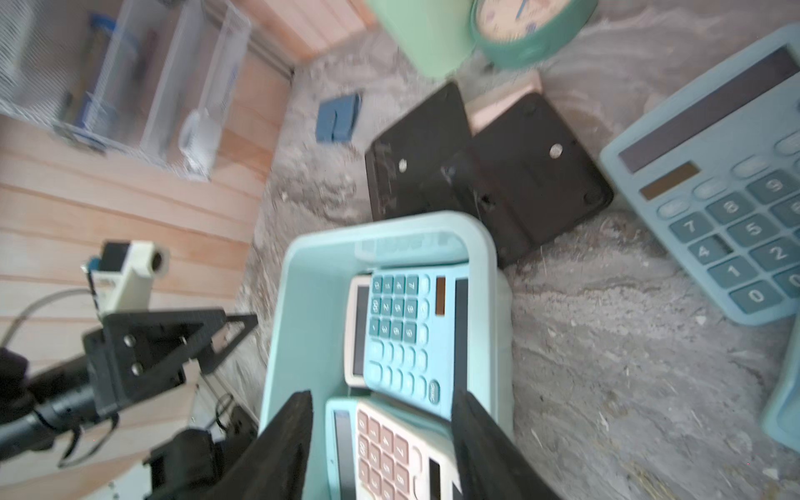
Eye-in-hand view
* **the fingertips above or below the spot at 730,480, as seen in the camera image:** Above.
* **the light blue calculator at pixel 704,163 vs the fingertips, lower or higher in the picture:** Higher.
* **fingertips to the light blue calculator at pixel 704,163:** Right 22.6 cm, up 4.8 cm and forward 14.1 cm.
